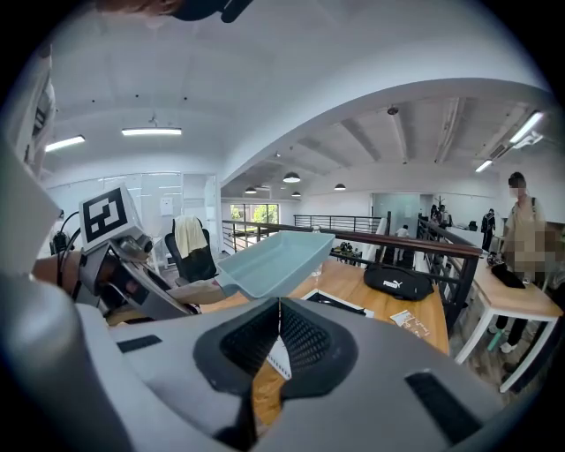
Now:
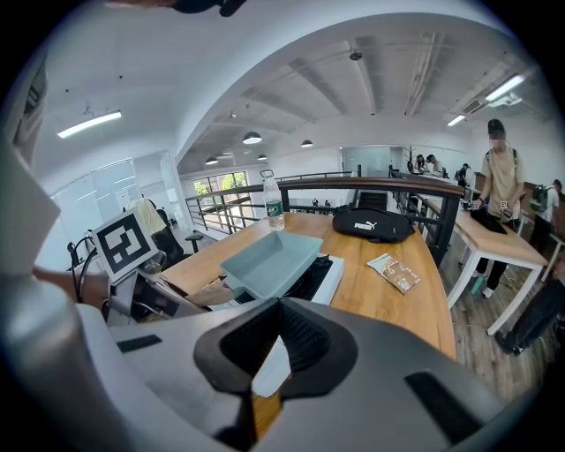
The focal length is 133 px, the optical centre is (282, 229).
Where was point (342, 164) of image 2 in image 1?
[371, 208]
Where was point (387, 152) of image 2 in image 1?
[417, 199]
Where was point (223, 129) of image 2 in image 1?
[266, 164]
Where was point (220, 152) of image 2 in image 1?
[259, 184]
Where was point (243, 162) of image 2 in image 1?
[278, 196]
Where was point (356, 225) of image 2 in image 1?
[384, 282]
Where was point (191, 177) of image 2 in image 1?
[229, 200]
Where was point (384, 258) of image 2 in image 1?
[404, 313]
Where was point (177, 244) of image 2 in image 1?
[212, 263]
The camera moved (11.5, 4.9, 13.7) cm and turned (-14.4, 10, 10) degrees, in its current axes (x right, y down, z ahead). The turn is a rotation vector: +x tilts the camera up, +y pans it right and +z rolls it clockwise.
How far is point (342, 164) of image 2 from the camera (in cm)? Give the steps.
Same point in image 1: (371, 208)
Lens distortion: too large to triangulate
Depth ≈ 531.1 cm
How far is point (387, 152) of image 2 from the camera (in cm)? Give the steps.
Same point in image 1: (417, 199)
Lens distortion: too large to triangulate
Depth ≈ 437.3 cm
